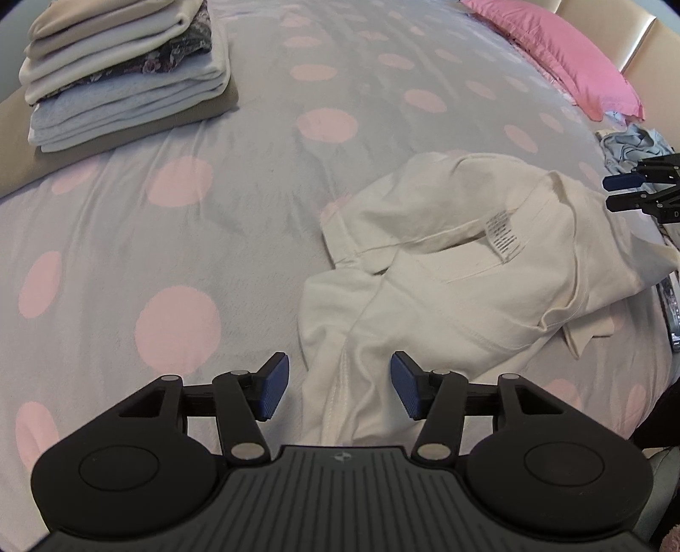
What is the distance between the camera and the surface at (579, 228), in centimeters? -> 21.1 centimeters from the camera.
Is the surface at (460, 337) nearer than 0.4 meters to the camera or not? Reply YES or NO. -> YES
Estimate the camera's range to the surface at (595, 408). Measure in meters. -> Roughly 0.242 meters from the viewpoint.
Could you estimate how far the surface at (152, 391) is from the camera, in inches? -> About 3.2 inches.
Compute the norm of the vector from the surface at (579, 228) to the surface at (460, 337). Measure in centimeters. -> About 15.5 centimeters apart.
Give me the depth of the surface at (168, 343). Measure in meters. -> Close to 0.209 meters.
